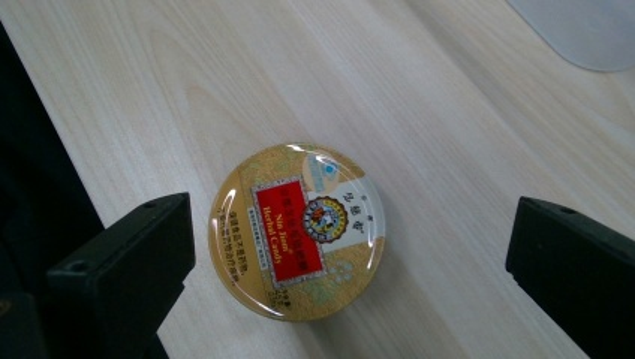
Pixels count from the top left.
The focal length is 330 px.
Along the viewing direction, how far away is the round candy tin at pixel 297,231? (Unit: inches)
Looks like 4.9 inches.
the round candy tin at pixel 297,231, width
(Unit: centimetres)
It measures about 6.7 centimetres.
